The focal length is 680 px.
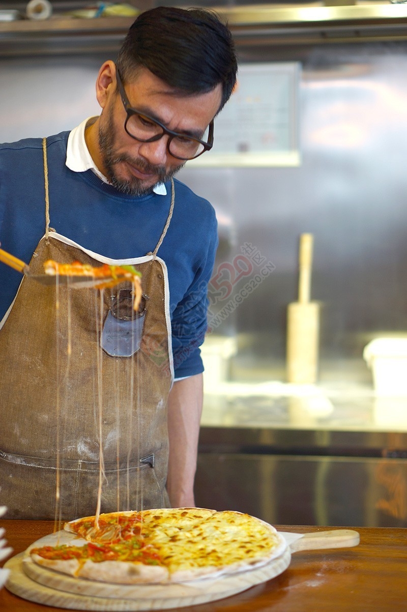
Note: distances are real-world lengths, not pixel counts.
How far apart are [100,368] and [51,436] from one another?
181 mm

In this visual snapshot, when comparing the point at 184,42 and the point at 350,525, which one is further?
the point at 350,525

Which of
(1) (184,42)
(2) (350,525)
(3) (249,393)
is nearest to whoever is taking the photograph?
(1) (184,42)

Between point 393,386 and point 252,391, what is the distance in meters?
0.55

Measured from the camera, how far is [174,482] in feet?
5.59

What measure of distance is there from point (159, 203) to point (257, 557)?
842 millimetres

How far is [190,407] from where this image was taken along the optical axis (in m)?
1.70

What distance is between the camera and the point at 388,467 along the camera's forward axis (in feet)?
7.33

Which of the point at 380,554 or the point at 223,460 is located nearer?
the point at 380,554

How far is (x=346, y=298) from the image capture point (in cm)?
283

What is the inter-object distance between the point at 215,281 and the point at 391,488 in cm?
111

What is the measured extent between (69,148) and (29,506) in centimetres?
78

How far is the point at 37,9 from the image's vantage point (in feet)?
8.64

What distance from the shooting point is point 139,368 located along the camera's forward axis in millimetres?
1496

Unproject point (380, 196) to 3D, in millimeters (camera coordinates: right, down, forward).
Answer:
(729, -451, 2807)

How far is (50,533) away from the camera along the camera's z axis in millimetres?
1255

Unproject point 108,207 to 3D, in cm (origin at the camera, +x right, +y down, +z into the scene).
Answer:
(-21, -22, 152)

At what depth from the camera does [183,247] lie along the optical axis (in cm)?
160

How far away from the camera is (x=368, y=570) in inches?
44.1

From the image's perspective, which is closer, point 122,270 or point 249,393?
point 122,270

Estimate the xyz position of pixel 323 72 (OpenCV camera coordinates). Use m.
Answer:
(0.49, -0.94, 2.75)

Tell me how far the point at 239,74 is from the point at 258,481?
63.2 inches

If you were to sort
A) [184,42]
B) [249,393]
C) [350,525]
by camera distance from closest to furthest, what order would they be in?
[184,42], [350,525], [249,393]
